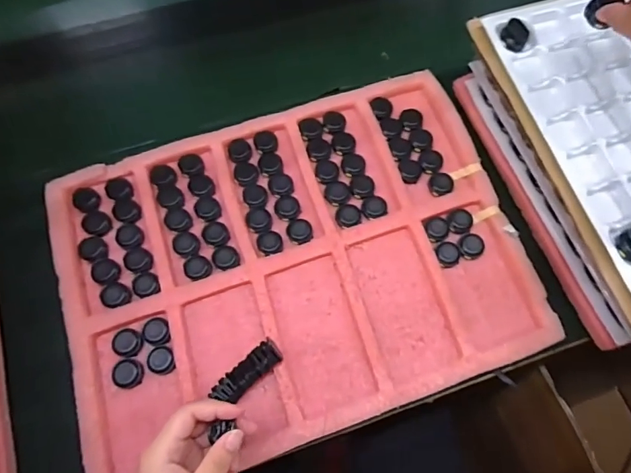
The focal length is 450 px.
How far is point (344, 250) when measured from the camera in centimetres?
51.2

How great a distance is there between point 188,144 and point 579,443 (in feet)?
2.005

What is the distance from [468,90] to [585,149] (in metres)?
0.180

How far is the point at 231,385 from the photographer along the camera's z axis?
1.487 ft

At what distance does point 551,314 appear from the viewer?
1.555 ft

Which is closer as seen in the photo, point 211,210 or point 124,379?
point 124,379

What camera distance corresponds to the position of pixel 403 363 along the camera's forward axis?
47.4 cm

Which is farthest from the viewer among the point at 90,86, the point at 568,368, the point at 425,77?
the point at 90,86

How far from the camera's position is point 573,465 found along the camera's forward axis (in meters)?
0.545

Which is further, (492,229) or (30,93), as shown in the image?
(30,93)

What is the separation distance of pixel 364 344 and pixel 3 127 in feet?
3.420

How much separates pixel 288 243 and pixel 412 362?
0.192m

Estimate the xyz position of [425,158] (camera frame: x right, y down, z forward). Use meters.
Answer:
(0.139, -0.097, 0.554)

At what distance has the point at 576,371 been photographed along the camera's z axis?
1087mm

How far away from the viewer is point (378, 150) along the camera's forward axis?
554 millimetres

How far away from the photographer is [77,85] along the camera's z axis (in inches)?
49.00

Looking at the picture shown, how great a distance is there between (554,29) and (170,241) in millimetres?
495

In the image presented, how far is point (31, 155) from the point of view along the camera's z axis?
44.35 inches

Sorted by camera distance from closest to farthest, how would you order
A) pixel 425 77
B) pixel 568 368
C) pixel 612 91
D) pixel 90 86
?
pixel 612 91 < pixel 425 77 < pixel 568 368 < pixel 90 86

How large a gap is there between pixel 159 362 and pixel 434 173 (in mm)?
379

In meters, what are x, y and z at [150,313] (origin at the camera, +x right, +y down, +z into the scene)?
(-0.178, 0.085, 0.493)

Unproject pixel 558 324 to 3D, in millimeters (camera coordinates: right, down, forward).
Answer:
(263, 96, 468)

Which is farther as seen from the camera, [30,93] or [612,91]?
[30,93]
